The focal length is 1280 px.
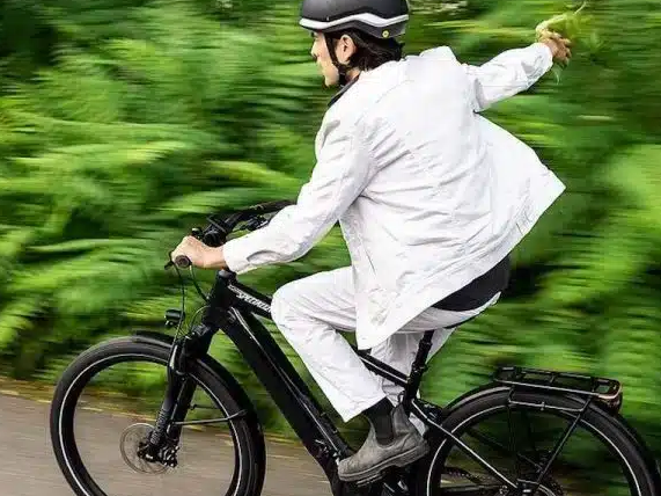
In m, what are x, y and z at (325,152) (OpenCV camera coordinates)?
(-0.01, -0.28, 3.78)

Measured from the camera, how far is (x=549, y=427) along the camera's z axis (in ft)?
12.9

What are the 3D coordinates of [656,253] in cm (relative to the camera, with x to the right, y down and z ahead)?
(114, 2, 441)

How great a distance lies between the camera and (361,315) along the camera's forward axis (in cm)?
396

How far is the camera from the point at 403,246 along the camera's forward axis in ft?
12.5

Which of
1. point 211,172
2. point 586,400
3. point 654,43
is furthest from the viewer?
point 211,172

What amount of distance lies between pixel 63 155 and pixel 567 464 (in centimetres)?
246

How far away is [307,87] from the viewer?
5361mm

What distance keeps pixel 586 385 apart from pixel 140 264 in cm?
211

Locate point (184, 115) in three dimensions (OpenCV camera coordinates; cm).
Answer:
(-61, -56, 551)

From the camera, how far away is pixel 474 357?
4.80 metres

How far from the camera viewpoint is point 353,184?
3.74 meters

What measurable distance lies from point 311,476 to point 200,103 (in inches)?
64.6

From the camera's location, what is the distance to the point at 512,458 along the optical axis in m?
4.07

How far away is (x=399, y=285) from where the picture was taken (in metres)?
3.83

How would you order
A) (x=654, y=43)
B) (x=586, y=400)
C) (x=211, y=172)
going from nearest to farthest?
(x=586, y=400) < (x=654, y=43) < (x=211, y=172)

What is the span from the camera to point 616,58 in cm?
469

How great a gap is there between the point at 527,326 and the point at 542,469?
35.0 inches

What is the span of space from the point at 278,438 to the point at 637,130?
1.97m

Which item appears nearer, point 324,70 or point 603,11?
point 324,70

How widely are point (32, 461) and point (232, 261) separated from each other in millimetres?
1860

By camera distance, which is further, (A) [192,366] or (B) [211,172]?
(B) [211,172]

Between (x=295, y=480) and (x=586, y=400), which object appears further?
(x=295, y=480)
